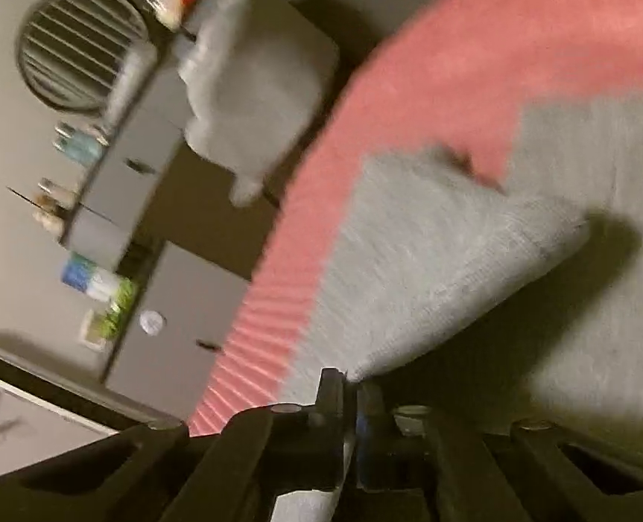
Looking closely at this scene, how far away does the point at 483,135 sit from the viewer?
0.870ft

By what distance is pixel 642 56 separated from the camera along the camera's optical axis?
0.588 ft

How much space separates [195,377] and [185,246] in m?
0.345

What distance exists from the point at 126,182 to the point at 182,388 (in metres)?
0.551

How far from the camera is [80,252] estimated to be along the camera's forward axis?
1.487 metres

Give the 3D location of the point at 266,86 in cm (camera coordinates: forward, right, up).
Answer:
(124.4, -13.0, 40.2)

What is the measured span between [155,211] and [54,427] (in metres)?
0.888

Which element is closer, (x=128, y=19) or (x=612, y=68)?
(x=612, y=68)

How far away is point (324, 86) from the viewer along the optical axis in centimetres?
131.8

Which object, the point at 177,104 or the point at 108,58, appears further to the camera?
the point at 108,58

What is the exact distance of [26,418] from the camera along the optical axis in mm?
1665

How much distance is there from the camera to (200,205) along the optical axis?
1.480 metres

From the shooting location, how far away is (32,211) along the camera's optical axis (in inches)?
63.24

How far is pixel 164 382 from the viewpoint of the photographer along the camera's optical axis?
1.381 metres

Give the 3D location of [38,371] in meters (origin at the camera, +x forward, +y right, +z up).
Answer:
(1.455, -0.827, -0.320)

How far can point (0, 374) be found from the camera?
138.6cm

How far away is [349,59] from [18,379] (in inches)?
51.63

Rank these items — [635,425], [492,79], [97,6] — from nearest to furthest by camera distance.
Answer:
[635,425] → [492,79] → [97,6]

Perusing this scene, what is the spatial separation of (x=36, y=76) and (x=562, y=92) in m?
1.823

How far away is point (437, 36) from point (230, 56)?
893mm

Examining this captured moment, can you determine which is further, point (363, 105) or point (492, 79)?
point (363, 105)

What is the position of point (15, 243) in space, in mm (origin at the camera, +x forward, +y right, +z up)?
(1587, -978, 55)

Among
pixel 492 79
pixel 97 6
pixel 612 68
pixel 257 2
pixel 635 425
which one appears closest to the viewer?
pixel 635 425
